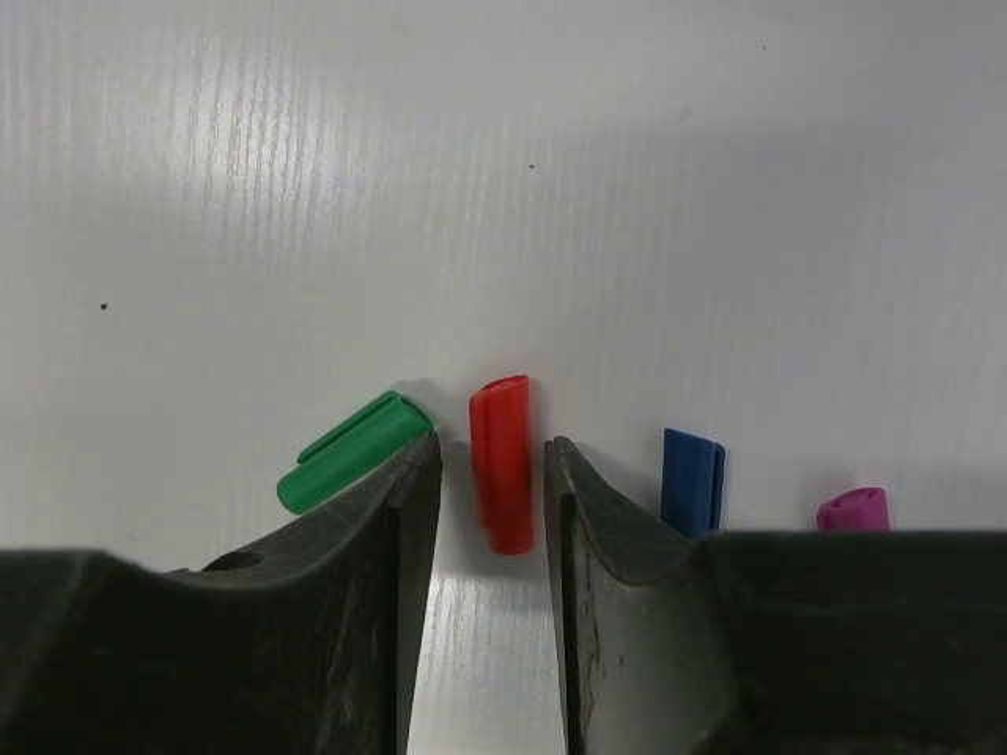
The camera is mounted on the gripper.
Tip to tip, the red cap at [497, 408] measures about 4.3 centimeters.
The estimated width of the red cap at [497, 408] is 1.3 centimeters.
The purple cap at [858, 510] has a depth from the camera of 13.4 centimeters.
